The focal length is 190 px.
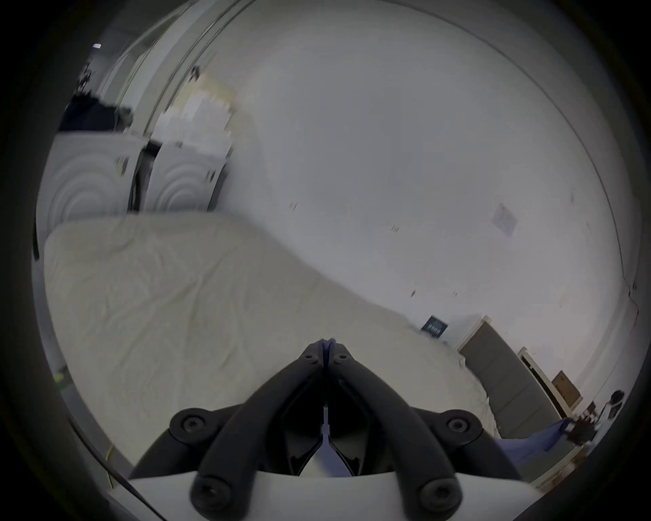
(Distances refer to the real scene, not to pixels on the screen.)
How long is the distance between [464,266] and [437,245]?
0.25 metres

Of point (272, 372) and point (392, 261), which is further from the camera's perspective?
point (392, 261)

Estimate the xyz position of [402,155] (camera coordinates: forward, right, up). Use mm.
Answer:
(983, 460, 636)

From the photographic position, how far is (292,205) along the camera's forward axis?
123.3 centimetres

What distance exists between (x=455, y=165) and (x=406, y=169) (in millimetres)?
336

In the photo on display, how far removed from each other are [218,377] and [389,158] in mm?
1268

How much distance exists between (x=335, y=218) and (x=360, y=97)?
0.84 metres

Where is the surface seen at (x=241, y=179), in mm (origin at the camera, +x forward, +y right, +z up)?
(1264, -628, 608)

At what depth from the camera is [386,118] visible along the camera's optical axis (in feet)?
3.07

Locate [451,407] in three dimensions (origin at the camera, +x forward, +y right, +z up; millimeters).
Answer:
(502, 494, -580)

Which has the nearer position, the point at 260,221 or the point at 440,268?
the point at 440,268

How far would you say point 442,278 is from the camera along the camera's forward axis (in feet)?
3.62

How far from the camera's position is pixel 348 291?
3.292 feet

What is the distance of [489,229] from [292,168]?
1374mm

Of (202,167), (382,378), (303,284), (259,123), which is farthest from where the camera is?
(259,123)

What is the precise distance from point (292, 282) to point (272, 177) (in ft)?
2.63

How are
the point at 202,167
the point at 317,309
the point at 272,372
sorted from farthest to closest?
the point at 202,167
the point at 317,309
the point at 272,372

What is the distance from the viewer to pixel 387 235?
3.724ft

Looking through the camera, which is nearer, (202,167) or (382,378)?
(382,378)

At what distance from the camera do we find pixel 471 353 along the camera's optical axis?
2.957ft

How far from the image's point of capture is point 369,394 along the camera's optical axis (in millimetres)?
62

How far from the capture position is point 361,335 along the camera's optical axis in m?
0.73

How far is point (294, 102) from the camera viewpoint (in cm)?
102.2
